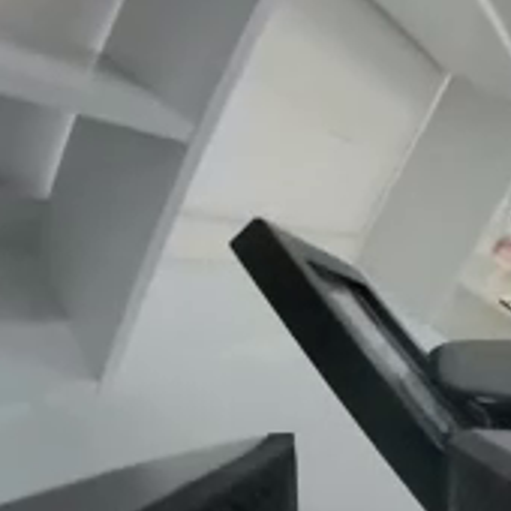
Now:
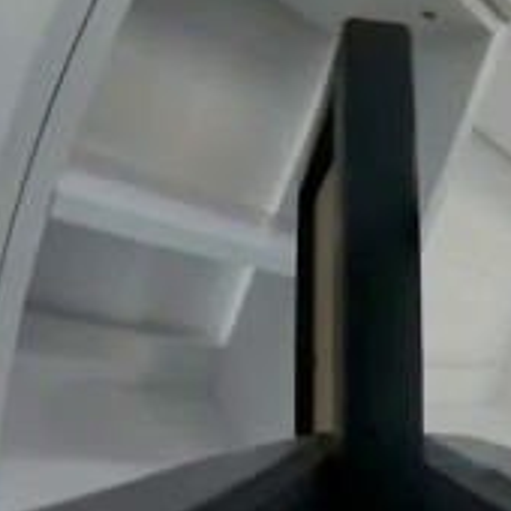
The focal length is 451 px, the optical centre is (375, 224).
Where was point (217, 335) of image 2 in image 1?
[39, 186]
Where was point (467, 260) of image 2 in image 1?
[333, 124]
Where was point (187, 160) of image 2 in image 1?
out of view
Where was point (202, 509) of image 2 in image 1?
on the gripper
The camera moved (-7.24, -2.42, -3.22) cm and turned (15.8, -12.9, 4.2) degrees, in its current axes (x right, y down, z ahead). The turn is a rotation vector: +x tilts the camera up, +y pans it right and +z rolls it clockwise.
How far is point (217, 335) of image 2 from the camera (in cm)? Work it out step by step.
Match in image 1: (39, 186)
Lens distortion: too large to triangulate
Depth by eye: about 55.0 cm
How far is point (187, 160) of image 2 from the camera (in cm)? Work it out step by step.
Match in image 1: out of view, so can't triangulate
Depth by eye: about 47.6 cm
